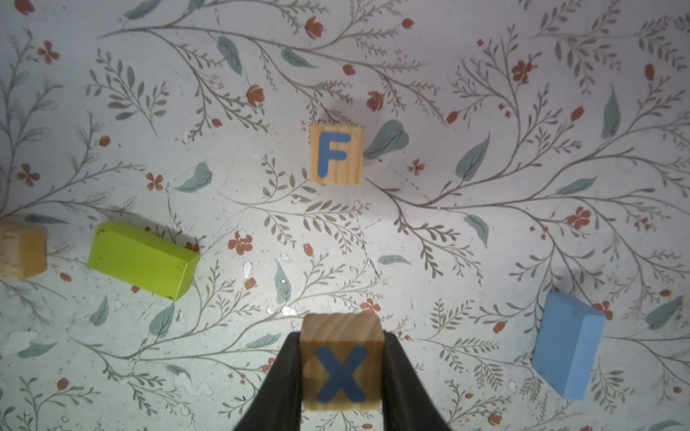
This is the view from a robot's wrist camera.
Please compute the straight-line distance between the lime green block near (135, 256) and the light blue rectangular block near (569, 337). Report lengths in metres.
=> ~0.294 m.
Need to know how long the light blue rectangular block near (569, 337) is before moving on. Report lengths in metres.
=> ~0.062 m.
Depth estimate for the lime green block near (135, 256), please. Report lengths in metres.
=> ~0.156 m.
